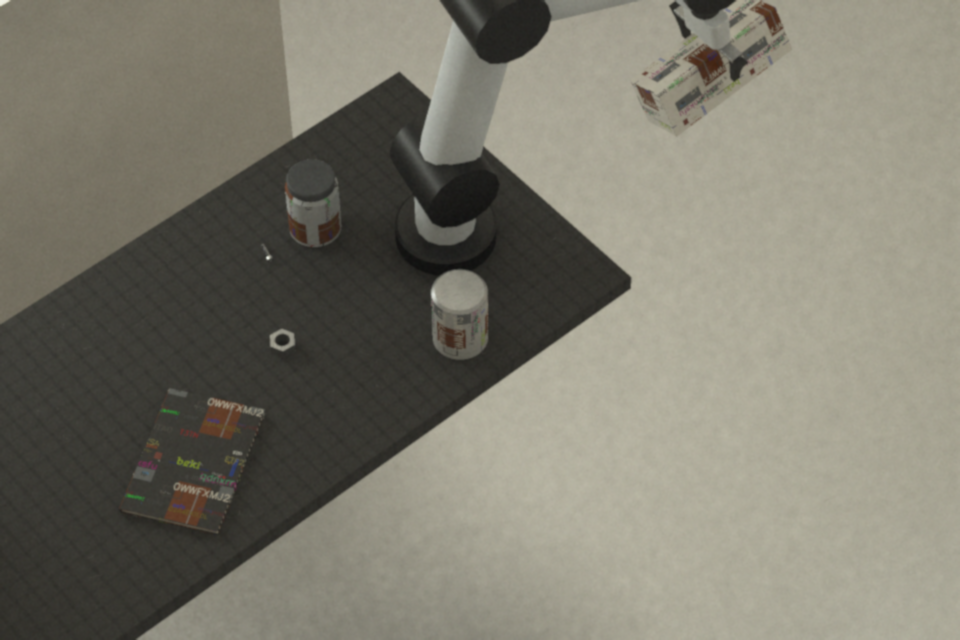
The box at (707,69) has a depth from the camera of 11.3 ft.
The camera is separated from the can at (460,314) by 10.8 ft.
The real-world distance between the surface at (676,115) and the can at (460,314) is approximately 1.4 ft.
